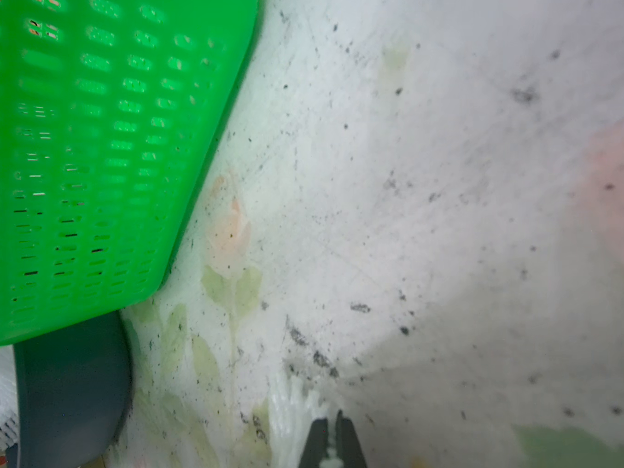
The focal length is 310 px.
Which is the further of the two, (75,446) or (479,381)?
(75,446)

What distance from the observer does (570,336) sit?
6.4cm

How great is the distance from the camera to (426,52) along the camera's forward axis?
88mm

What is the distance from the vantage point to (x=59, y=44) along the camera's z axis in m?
0.096

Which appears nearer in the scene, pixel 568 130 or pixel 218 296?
pixel 568 130

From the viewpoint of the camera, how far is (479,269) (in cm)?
7.7

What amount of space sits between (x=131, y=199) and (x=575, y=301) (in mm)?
161

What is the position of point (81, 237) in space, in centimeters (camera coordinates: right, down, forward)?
(-9.7, 0.2, 13.9)

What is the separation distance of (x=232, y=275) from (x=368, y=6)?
0.116 m

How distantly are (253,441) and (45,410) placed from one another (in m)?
0.149

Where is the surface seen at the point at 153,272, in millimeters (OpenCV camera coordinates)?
(-91, 22, 186)

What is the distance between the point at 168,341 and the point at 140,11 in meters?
0.169

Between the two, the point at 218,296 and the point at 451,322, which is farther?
the point at 218,296

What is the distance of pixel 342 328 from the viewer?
0.353 ft

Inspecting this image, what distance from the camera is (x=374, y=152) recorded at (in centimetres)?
10.0

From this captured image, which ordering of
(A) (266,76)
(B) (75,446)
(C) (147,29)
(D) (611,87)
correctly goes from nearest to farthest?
1. (D) (611,87)
2. (C) (147,29)
3. (A) (266,76)
4. (B) (75,446)

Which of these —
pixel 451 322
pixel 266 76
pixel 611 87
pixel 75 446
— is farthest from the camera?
pixel 75 446

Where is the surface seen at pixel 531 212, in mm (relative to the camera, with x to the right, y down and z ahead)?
(52, -5, 70)

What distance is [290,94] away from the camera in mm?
126

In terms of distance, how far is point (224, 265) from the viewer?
0.159 m

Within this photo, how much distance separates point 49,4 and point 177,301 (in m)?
0.143

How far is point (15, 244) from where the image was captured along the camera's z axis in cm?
12.2

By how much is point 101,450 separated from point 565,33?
1.190 feet
